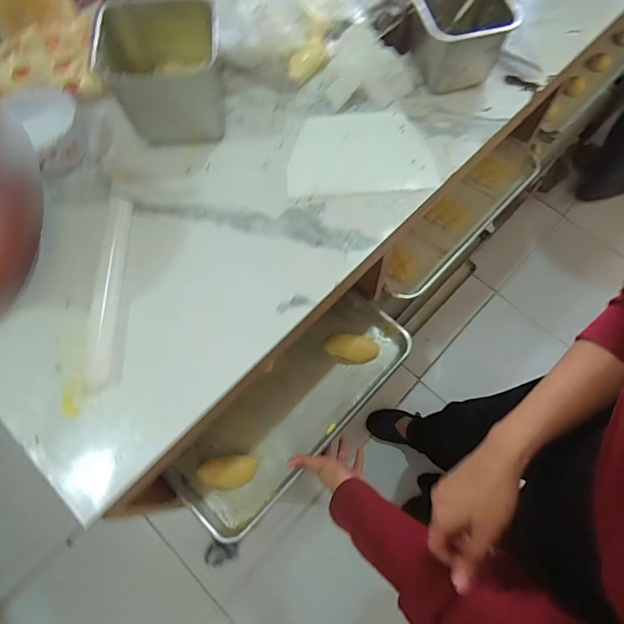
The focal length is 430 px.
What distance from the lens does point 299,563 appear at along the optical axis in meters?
1.122

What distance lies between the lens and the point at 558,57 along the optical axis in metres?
0.612

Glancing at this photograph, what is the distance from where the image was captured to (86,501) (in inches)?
16.60

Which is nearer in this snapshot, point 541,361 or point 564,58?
point 564,58

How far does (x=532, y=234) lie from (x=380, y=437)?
942mm

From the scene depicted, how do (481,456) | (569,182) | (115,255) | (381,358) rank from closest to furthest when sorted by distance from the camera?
(481,456), (115,255), (381,358), (569,182)

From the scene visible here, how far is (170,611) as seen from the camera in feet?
3.527

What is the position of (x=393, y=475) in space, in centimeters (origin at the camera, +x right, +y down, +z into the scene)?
(22.8, 45.8, 116.5)

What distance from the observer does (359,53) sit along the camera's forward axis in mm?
571

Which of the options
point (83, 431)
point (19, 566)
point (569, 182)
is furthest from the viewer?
point (569, 182)

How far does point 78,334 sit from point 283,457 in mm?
320

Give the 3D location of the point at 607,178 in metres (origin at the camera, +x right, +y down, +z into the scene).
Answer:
(1.050, -0.473, 1.470)

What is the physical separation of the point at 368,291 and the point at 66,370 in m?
0.432

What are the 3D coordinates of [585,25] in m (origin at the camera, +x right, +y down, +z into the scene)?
(0.414, -0.432, 0.633)

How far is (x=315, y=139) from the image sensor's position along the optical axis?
56.5 cm

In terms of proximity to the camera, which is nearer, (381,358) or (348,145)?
(348,145)

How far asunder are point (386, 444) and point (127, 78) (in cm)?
103.8

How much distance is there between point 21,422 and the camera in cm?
44.5

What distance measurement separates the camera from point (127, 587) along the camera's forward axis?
1093mm

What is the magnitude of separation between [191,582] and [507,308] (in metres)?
1.199

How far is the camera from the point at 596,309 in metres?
1.275

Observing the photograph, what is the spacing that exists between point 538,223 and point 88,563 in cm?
175.9

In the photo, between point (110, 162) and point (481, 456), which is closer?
point (481, 456)
